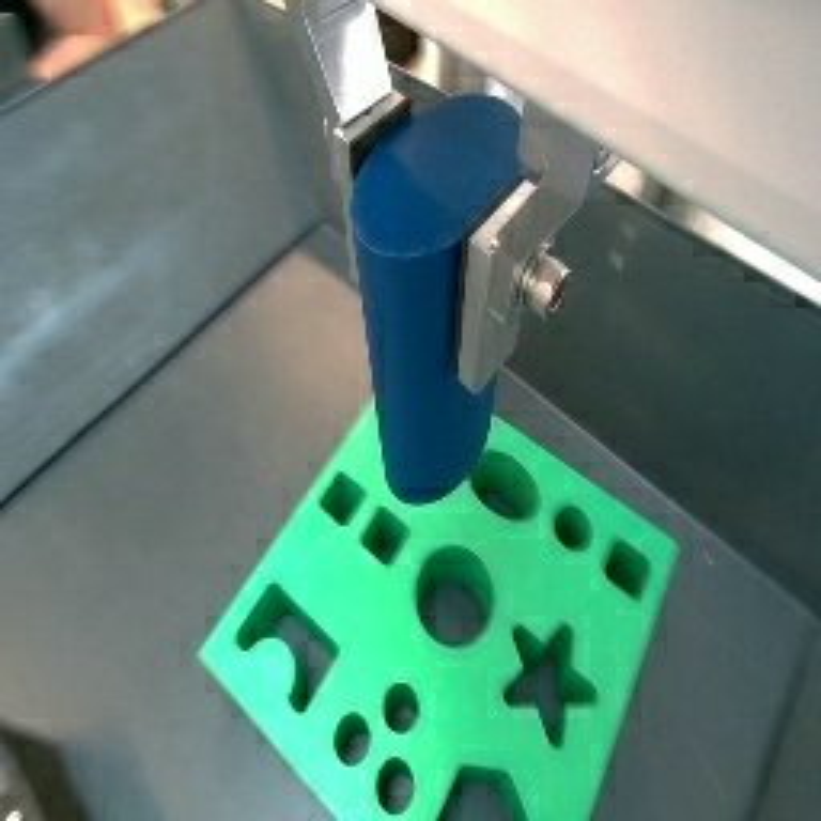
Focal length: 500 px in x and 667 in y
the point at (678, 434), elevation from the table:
45 mm.
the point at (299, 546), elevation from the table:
50 mm.
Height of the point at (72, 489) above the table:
0 mm.
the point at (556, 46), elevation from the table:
337 mm.
